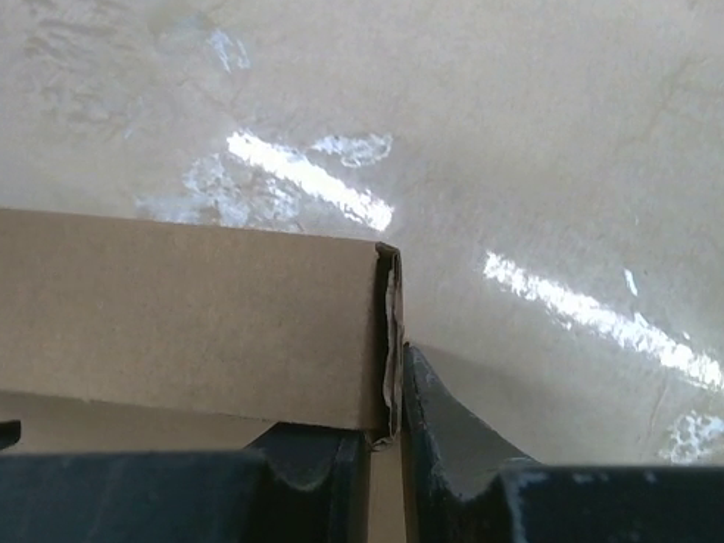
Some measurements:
Compute the depth difference, the point at x=149, y=127 minus the point at x=567, y=3.
1) 4.0 centimeters
2) 8.4 centimeters
1

Need depth of the point at x=499, y=142 from the camera.
1) 8.6 centimeters
2) 22.2 centimeters
3) 13.8 centimeters
2

Need depth of the point at x=695, y=5 from the camera.
1) 10.9 centimeters
2) 3.0 centimeters
3) 5.7 centimeters
4) 20.8 centimeters
4

What distance separates the point at x=677, y=424 from the camera?
1) 35.6 centimeters
2) 19.6 centimeters
2

please estimate depth for the point at x=676, y=75
1) 20.8 centimeters
2) 9.6 centimeters
3) 4.4 centimeters
1

